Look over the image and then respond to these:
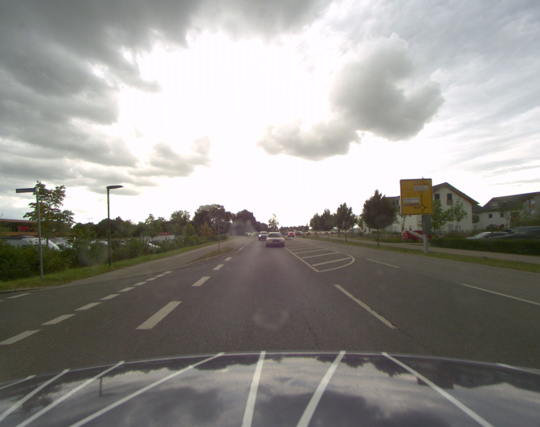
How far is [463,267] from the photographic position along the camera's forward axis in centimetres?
1023

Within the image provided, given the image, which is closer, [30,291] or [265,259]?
[30,291]

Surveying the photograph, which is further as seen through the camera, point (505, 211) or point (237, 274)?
point (505, 211)

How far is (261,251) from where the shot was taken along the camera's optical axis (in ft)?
60.9

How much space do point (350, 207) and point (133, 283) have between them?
1530 inches

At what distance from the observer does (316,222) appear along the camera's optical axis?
64.0 meters

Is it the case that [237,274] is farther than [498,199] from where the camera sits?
No

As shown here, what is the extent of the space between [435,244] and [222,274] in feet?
89.6

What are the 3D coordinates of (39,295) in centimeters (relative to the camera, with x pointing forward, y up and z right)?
(705, -261, -730)

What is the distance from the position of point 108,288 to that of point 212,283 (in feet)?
11.5

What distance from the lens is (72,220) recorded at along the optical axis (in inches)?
540

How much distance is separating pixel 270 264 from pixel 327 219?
141 ft

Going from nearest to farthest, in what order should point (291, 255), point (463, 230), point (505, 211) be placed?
point (291, 255), point (463, 230), point (505, 211)

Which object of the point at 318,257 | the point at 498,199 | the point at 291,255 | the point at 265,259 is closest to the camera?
the point at 265,259

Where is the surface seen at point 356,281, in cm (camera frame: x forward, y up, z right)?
(742, -219, 277)

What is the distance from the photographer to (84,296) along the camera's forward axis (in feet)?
21.1

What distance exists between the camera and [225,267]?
1054 cm

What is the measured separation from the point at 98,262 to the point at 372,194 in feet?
93.4

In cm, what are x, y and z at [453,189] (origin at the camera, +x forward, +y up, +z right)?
(4484, 426, 3372)

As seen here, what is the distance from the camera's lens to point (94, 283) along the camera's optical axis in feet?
28.4

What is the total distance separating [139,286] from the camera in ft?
24.7

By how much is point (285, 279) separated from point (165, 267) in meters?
7.18

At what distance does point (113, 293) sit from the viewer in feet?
21.7
